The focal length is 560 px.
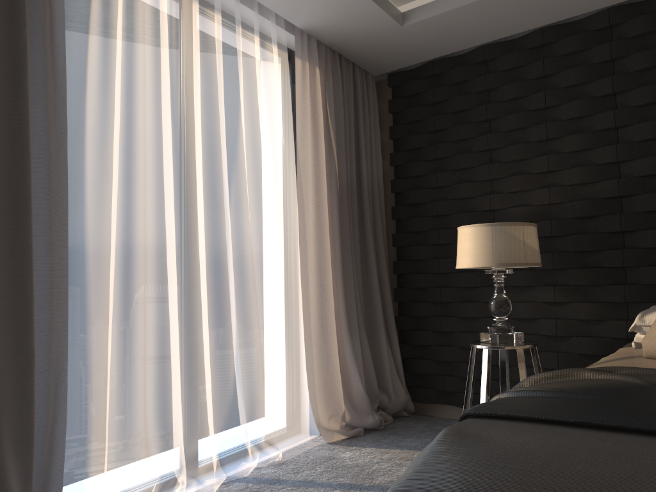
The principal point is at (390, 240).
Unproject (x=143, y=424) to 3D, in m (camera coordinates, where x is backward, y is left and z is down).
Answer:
(-2.33, 1.02, 0.76)

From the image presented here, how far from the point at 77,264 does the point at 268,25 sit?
176 cm

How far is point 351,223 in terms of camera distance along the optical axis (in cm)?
376

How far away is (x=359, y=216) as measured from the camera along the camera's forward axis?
396cm

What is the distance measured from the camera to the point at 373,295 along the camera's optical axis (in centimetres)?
384

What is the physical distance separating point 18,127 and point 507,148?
2649mm

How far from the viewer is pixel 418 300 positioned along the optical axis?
158 inches

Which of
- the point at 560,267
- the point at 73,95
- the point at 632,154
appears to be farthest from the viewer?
the point at 560,267

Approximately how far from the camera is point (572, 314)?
3330mm

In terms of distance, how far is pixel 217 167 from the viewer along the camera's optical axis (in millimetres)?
2767

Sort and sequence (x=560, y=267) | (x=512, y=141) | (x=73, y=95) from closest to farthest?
(x=73, y=95) → (x=560, y=267) → (x=512, y=141)

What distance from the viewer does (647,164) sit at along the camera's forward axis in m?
3.09

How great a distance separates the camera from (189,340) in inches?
101

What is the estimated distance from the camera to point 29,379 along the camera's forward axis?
176 cm

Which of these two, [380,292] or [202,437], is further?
[380,292]

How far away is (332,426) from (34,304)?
2045mm

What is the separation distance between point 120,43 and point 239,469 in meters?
2.04

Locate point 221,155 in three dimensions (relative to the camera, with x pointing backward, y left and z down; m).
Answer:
(-2.78, 0.83, -0.42)

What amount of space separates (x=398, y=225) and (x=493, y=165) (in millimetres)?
866

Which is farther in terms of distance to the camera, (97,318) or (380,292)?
(380,292)

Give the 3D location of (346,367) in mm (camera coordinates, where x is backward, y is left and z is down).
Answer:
(-3504, 269, 790)

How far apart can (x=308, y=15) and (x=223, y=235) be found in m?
1.42
